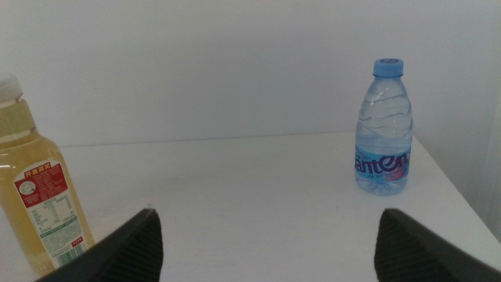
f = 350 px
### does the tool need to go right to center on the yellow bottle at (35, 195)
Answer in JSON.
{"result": false}

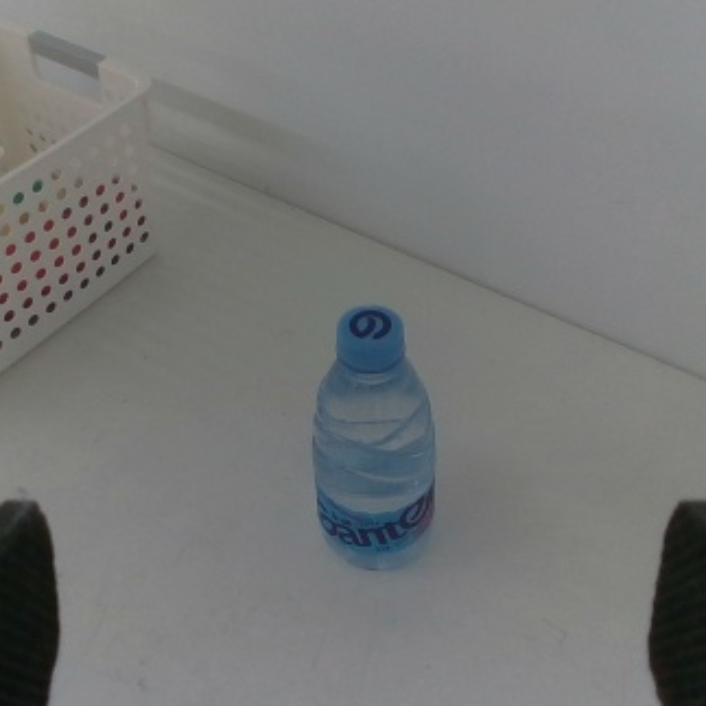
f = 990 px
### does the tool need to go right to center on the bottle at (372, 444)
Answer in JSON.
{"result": true}

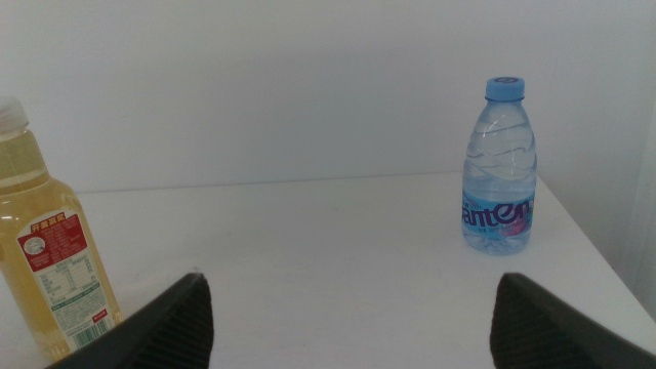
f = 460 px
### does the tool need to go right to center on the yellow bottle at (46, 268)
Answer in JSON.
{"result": false}

